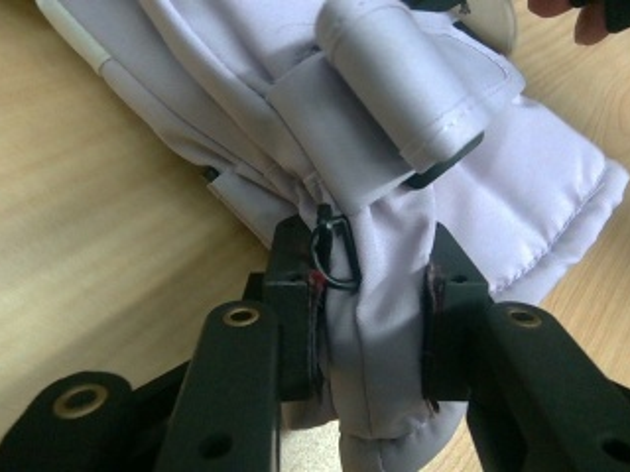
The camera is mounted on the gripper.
| distance from camera to the small black clip near 333,252 | 9.0 cm |
| point-to-point distance the small black clip near 333,252–point 164,65 | 6.3 cm |
| point 503,252 to point 440,81 depth separation | 2.8 cm |
| point 365,327 depth estimate | 8.2 cm |
| camera range to point 205,353 | 6.3 cm |
| larger camera distance point 164,65 or point 8,42 | point 8,42 |
| dist point 205,353 to point 8,42 | 12.9 cm |
